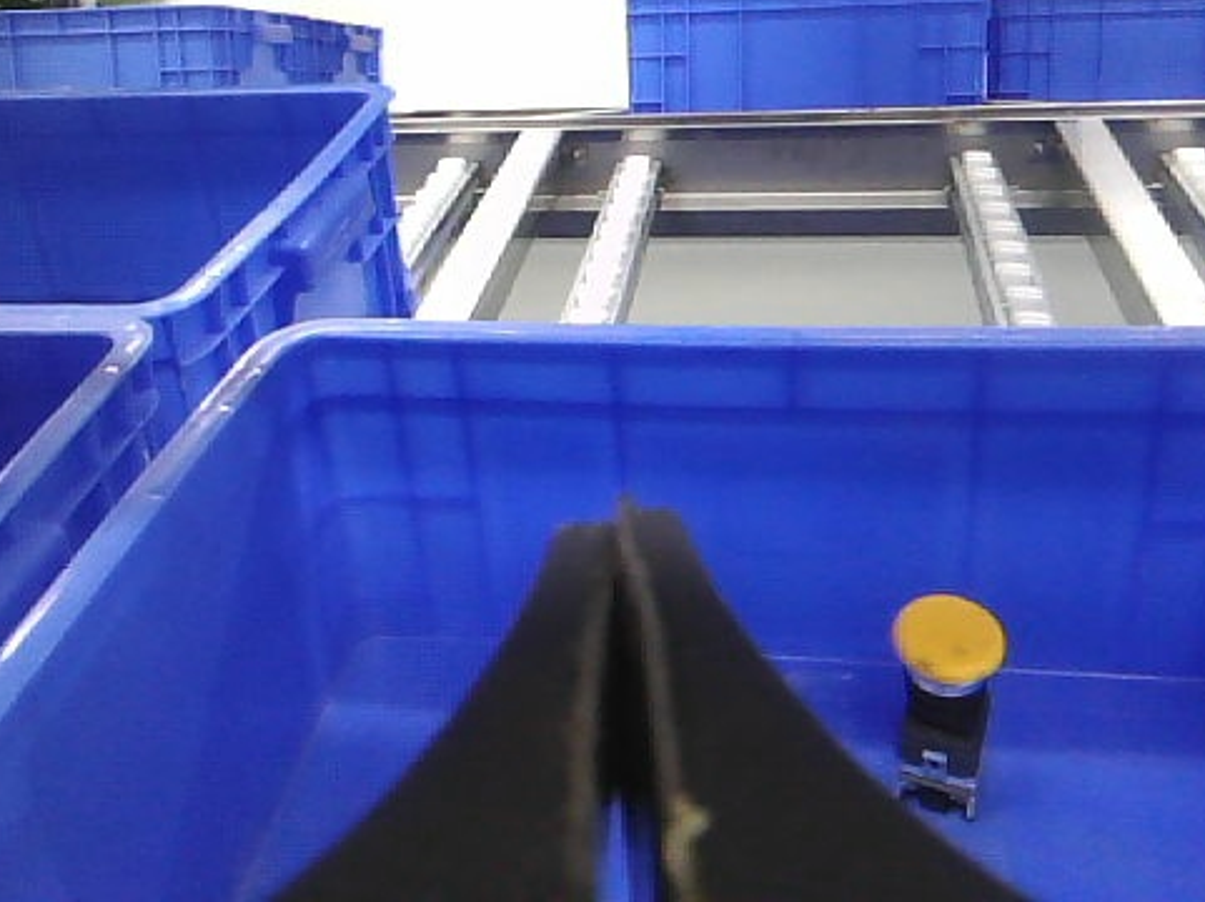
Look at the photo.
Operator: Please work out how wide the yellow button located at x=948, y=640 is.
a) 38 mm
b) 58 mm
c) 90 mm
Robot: a
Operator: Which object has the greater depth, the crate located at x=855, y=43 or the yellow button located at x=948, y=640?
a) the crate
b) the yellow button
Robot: a
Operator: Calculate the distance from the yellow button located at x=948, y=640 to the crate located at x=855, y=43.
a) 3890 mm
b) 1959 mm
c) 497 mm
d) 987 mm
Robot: d
